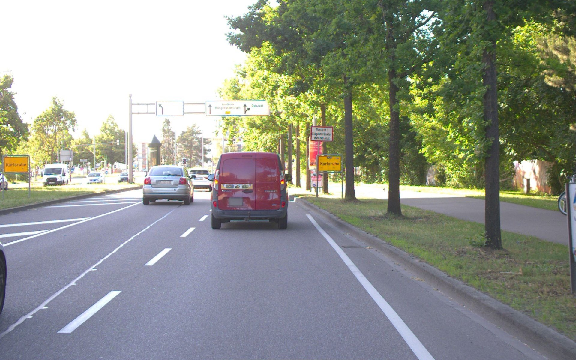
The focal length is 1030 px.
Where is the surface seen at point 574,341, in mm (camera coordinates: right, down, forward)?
(2253, 1282, 8039)

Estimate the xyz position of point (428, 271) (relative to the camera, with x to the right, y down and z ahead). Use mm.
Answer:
(1890, 1248, 13635)

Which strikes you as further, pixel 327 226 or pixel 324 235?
pixel 327 226

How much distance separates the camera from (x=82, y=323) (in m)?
9.63

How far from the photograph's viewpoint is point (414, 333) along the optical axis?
920 centimetres

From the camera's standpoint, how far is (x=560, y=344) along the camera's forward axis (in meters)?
8.04

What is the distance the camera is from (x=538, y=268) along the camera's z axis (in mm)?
12996

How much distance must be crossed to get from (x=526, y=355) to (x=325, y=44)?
83.4 feet

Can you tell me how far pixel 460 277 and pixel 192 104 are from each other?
6831cm

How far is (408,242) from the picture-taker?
55.2ft

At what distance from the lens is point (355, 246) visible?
18.7 m

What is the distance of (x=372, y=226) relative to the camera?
21.6 metres

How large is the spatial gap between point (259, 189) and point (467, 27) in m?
6.61

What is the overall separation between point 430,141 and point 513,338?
71.0 m

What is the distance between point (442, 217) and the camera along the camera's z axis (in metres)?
25.6

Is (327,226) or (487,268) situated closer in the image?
(487,268)

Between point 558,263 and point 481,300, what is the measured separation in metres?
3.79

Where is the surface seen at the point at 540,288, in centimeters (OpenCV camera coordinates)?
(277, 121, 1119)

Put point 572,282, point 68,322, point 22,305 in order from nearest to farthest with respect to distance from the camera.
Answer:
point 68,322
point 22,305
point 572,282

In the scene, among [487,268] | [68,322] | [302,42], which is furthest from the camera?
[302,42]

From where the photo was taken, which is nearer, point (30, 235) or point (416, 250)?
point (416, 250)

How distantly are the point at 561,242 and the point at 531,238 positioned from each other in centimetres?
80

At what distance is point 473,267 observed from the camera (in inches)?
514
